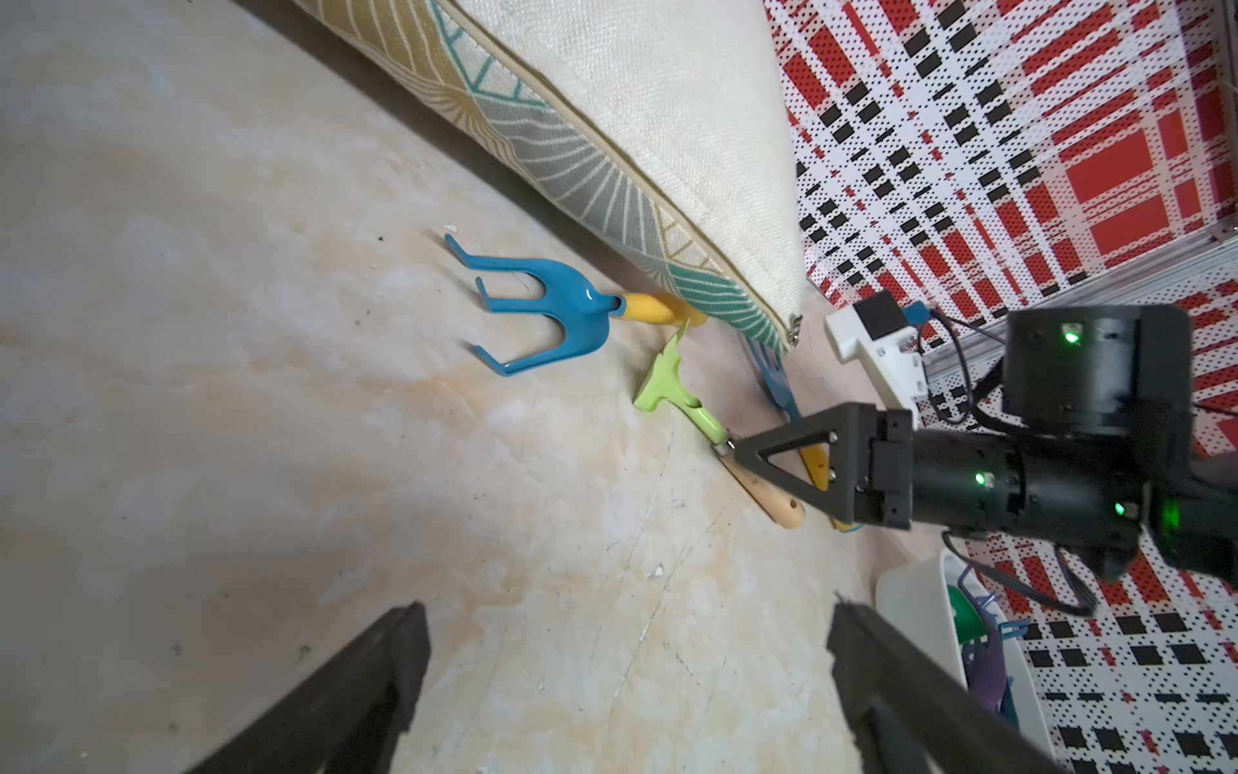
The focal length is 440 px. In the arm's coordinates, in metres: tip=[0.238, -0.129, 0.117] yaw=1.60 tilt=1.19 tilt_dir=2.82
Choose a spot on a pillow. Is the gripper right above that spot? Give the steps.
Pillow: at (625, 100)
Going straight down, the gripper lands at: (436, 657)
Error right in the image: about -0.006 m, after correcting for the viewing angle (in raw pixels, the point is right of the landing spot)
Error up in the image: about 0.197 m
Image right, in the arm's axes = (cos(yaw), sin(yaw)) = (cos(1.60), sin(1.60)) = (-0.029, 1.000)
Image up, in the arm's axes = (-sin(yaw), cos(yaw)) = (-1.000, -0.029)
Move = error right * image right + error up * image up = -0.006 * (-0.029, 1.000) + 0.197 * (-1.000, -0.029) = (-0.197, -0.012) m
New position = tip + move = (0.238, -0.129) + (-0.197, -0.012) = (0.041, -0.141) m
Distance to move = sqrt((-0.197)^2 + (-0.012)^2) = 0.197 m
Lined up (within 0.02 m)? 0.197 >= 0.02, so no
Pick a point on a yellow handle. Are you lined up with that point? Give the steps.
Yellow handle: at (664, 310)
Going straight down, the gripper lands at: (436, 657)
Error right in the image: about 0.111 m
Error up in the image: about 0.213 m
Image right, in the arm's axes = (cos(yaw), sin(yaw)) = (cos(1.60), sin(1.60)) = (-0.029, 1.000)
Image up, in the arm's axes = (-sin(yaw), cos(yaw)) = (-1.000, -0.029)
Move = error right * image right + error up * image up = 0.111 * (-0.029, 1.000) + 0.213 * (-1.000, -0.029) = (-0.216, 0.105) m
New position = tip + move = (0.238, -0.129) + (-0.216, 0.105) = (0.022, -0.024) m
Distance to move = sqrt((-0.216)^2 + 0.105^2) = 0.240 m
Lined up (within 0.02 m)? 0.240 >= 0.02, so no
